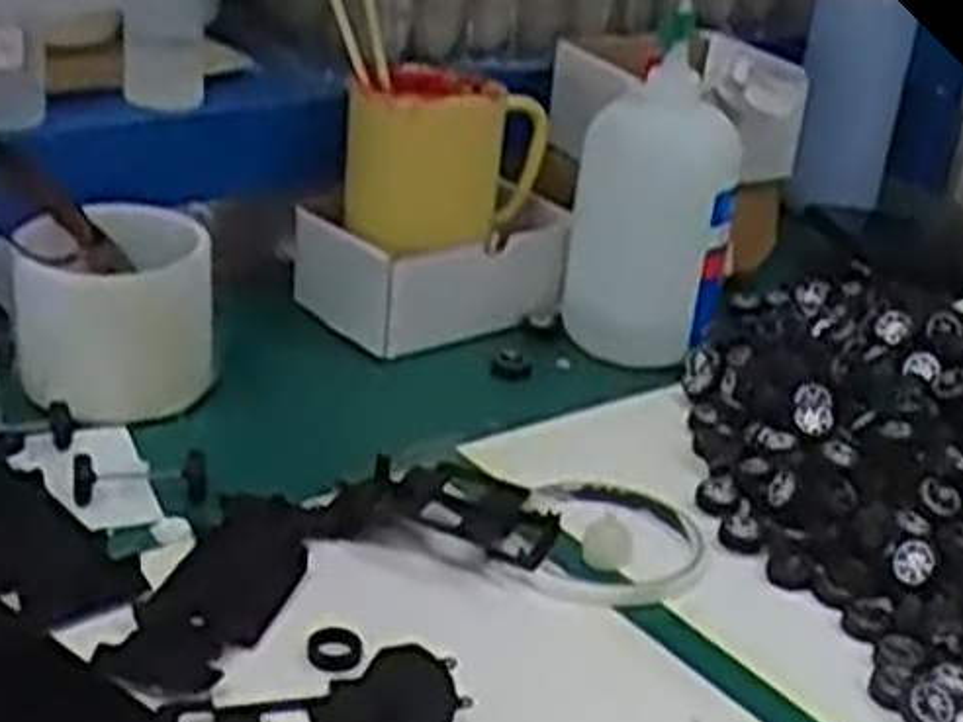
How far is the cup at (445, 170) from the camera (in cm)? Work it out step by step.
Edge pixels: (345, 154), (545, 154)
Physical size ≈ 10.4 cm
Size in the image = 545 - 345 = 200 px
Focal length ≈ 1520 px
Distance = focal length * physical size / size in the image = 1520 * 10.4 / 200 = 79.0 cm
